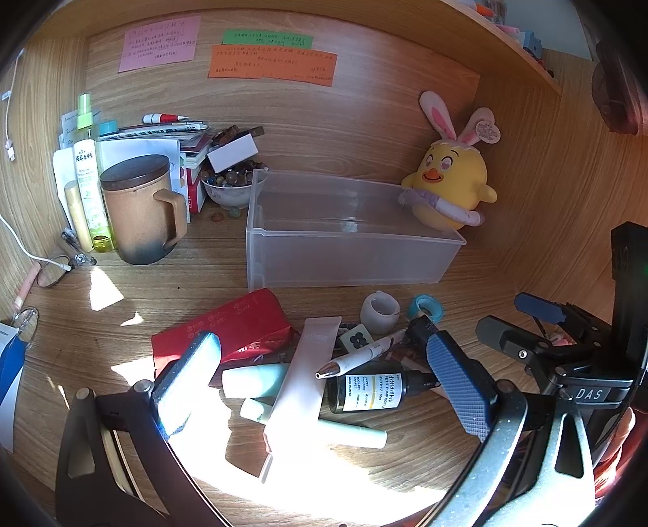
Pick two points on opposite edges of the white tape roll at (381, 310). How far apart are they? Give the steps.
Physical span ≈ 3.8 cm
Edge pixels: (362, 305), (396, 322)
Apparent span = √((396 - 362)² + (322 - 305)²) = 38 px
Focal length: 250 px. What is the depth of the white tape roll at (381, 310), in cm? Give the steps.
Distance = focal length · physical span / apparent span = 250 · 3.8 / 38 = 25.0 cm
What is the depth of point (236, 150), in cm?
32.4
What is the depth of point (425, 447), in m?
0.150
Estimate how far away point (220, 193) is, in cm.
33.2
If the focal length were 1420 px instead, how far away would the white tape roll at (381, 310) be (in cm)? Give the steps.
Distance = focal length · physical span / apparent span = 1420 · 3.8 / 38 = 142.0 cm
